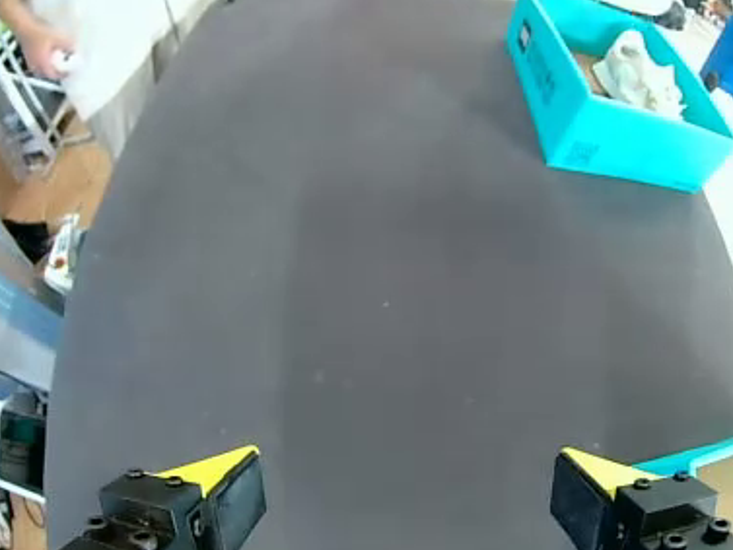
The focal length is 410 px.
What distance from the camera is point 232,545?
8.1 centimetres

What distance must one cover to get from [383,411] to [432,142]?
14.20 inches

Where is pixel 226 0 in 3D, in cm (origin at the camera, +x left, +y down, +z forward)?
(34.7, -65.1, 77.3)

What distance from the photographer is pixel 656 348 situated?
408mm

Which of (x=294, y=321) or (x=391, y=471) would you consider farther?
(x=294, y=321)

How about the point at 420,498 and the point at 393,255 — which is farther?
the point at 393,255

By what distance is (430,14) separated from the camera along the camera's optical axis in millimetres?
723

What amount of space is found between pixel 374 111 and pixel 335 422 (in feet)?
1.41

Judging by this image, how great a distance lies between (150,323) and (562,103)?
582 mm

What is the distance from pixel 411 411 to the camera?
1.257 ft

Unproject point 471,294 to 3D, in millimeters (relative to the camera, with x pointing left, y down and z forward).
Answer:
(-115, 21, 440)

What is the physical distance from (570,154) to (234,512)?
1.853ft

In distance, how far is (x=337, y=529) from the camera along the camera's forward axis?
1.086ft

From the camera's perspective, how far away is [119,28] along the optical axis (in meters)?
0.68

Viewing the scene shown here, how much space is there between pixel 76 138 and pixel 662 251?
2.31 meters

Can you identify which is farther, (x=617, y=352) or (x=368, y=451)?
(x=617, y=352)

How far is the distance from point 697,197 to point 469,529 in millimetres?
639

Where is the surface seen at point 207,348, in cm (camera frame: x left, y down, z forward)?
(17.2, 7.6, 41.1)

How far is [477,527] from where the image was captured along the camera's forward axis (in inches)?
12.95

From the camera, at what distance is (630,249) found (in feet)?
1.54

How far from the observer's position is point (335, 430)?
1.231 ft
